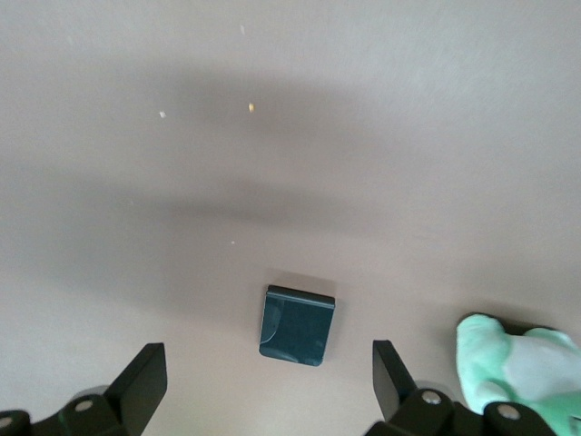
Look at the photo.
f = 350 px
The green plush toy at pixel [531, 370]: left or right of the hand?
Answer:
Right.
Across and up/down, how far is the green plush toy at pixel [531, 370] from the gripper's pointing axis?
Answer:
Right: 200 mm, down: 71 mm.
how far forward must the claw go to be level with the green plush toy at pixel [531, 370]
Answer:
Around 101 mm.
